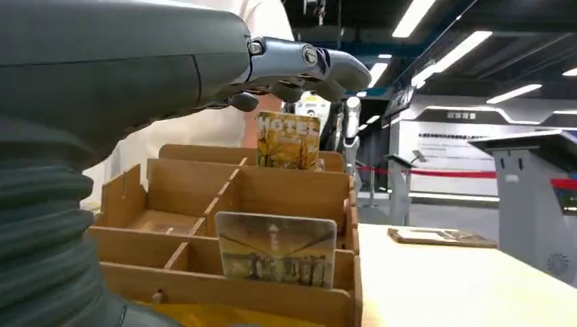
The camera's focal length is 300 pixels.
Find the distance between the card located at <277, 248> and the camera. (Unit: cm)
Depth: 13.3cm.
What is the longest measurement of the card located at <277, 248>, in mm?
Estimated 54mm.
